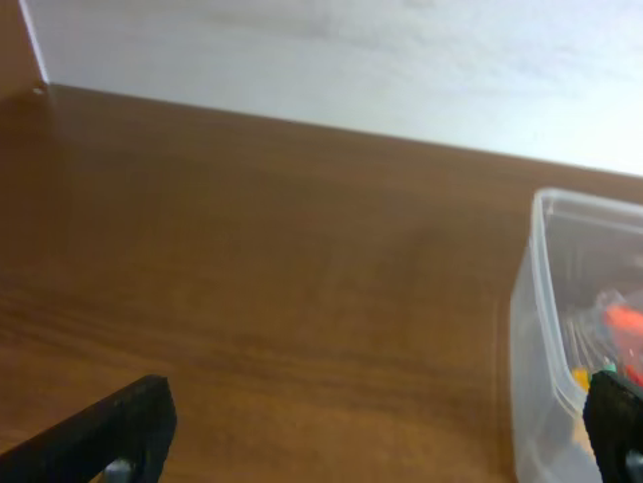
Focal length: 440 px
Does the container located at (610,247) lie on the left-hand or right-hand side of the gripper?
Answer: Right.
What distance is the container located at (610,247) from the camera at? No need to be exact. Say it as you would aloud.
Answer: Twelve inches.
